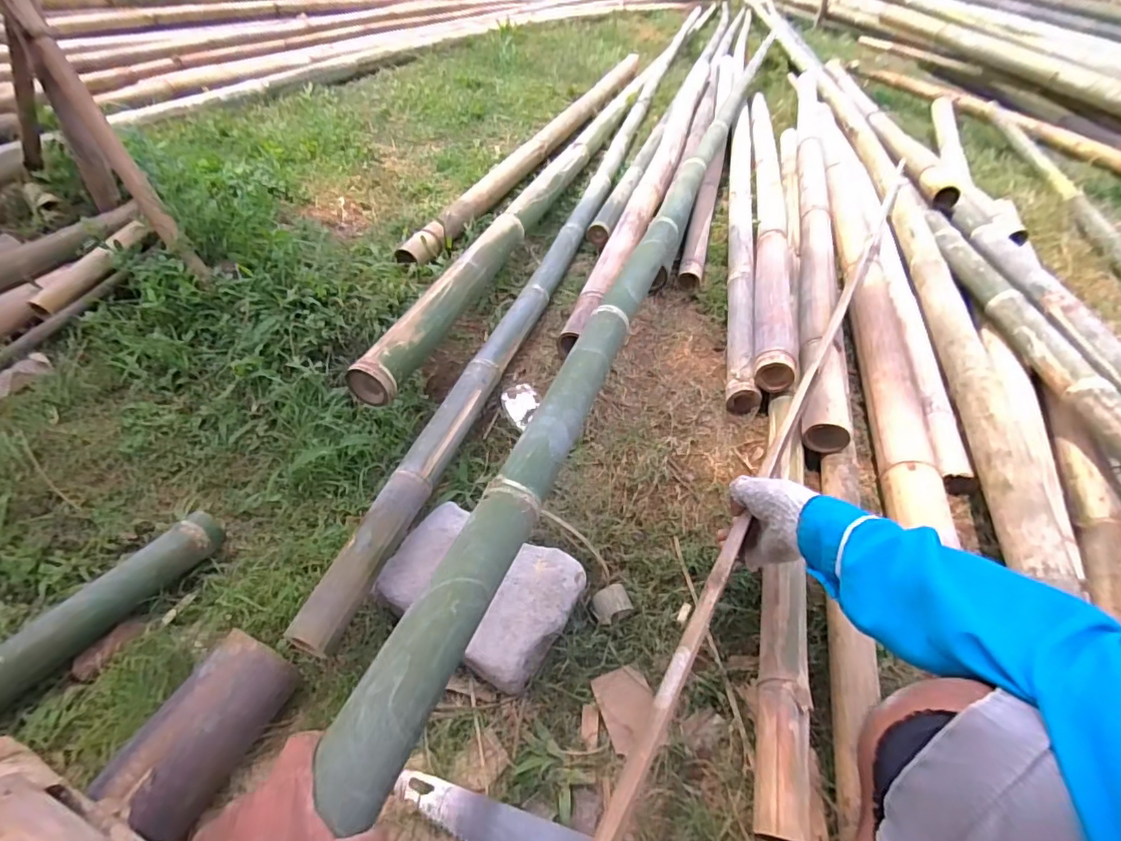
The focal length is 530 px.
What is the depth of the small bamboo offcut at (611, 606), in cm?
76.9
